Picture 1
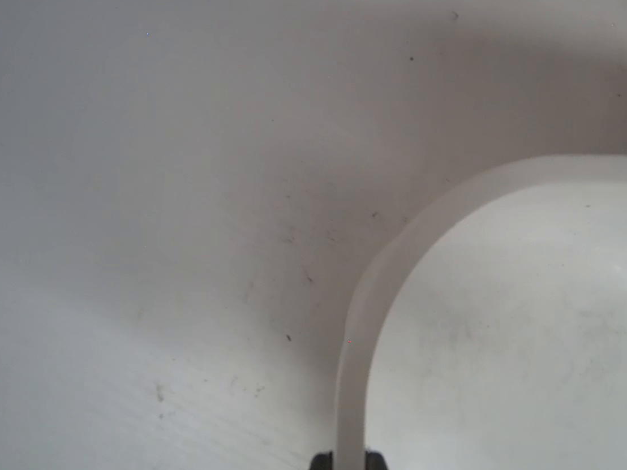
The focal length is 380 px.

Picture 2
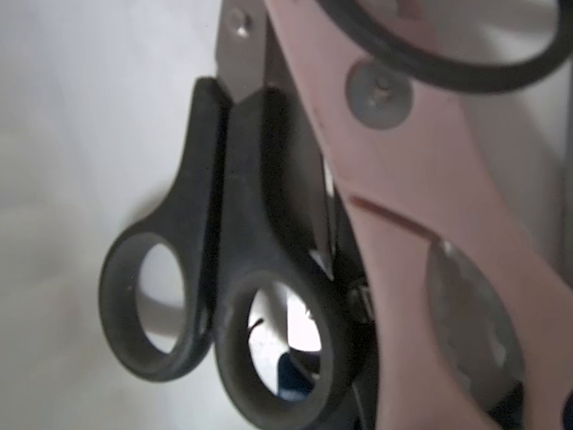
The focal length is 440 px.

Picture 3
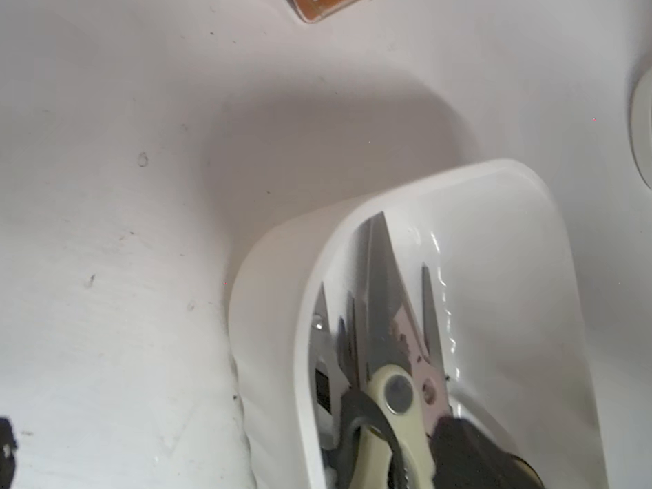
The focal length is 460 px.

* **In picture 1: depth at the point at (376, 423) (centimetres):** 14.1
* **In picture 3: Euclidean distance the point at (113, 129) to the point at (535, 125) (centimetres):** 30.2
